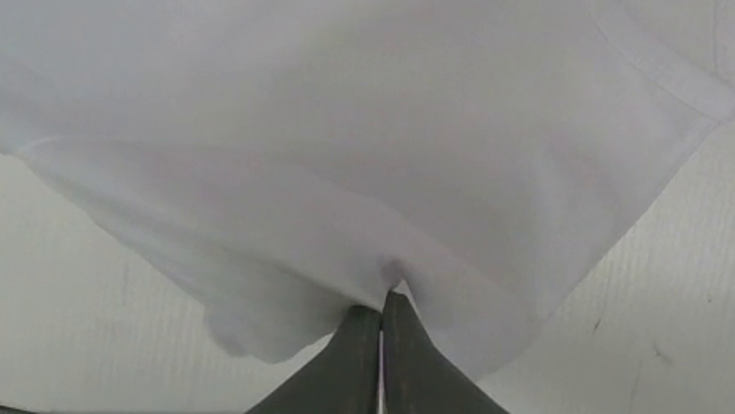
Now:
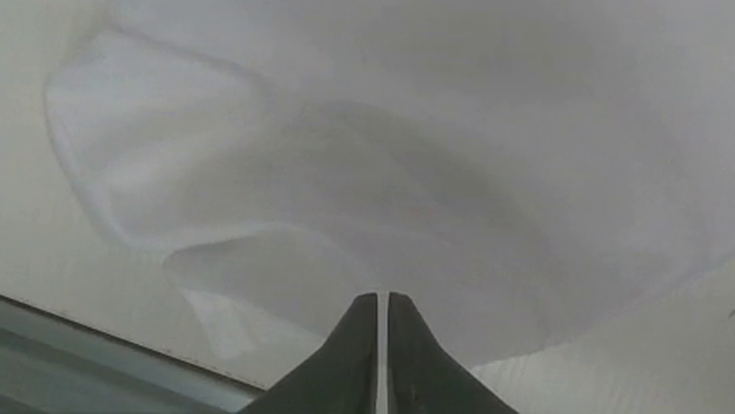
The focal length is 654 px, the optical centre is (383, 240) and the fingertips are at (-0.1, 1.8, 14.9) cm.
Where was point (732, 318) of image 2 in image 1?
[596, 331]
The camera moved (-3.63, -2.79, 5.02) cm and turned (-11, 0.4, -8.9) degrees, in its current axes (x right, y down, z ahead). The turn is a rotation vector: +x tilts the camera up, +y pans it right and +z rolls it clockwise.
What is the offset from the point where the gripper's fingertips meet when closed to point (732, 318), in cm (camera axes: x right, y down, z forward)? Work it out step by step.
Match in image 1: (596, 331)
Lens distortion: small
Corrected for the turn = (596, 331) rotated by (11, -0.4, 8.9) degrees = (582, 236)
Shift in x = 582 - 732 = -150 px
Pixels from centre = 582 - 383 = 199 px
Depth = (focal length × move right - pixels from centre × move ahead) / shift = (654 × (-3.63) - 199 × 5.02) / (-150) = (-2374.02 - 998.98) / (-150) = -3373 / (-150) = 22.5 cm
Right of the camera = (x - centre x) × depth / focal length = (732 - 383) × 22.5 / 654 = 12.0 cm
Down from the camera = (y - centre y) × depth / focal length = (318 - 240) × 22.5 / 654 = 2.7 cm
Offset = (right, down, depth) - fingertips = (12.0, 2.7, 22.5) - (-0.1, 1.8, 14.9) = (12.1, 0.9, 7.6) cm
Would the fingertips close on that exact spot? no
